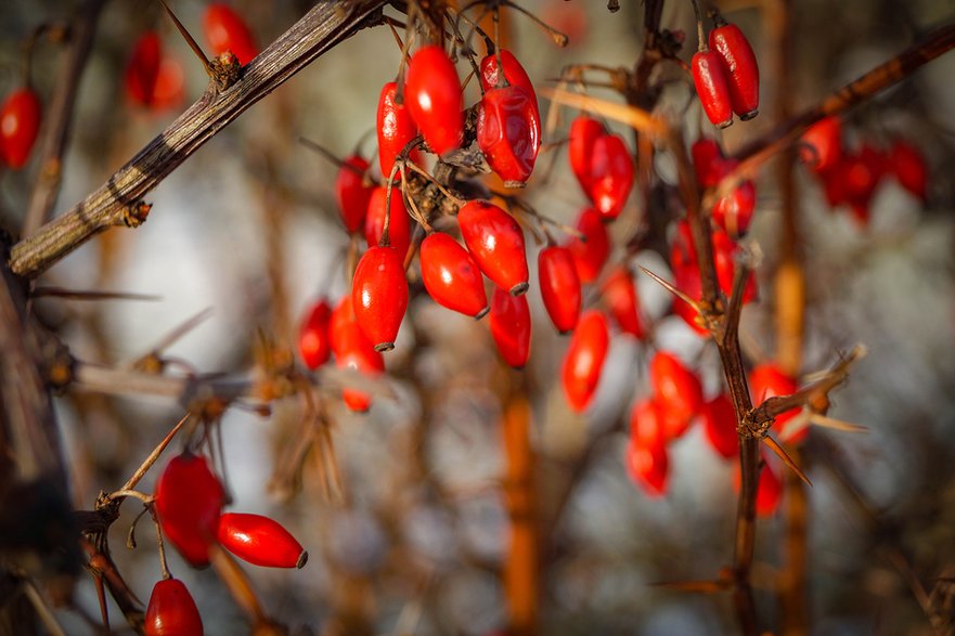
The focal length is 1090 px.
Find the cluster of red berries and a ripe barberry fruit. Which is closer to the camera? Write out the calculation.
Cluster of red berries: at (860, 167), depth: about 14.1 cm
Ripe barberry fruit: at (189, 506), depth: about 9.6 cm
Compare the depths: 9.6 < 14.1
Closer: ripe barberry fruit
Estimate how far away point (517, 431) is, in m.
0.136
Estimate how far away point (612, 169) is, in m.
0.105
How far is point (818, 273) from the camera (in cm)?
18.5
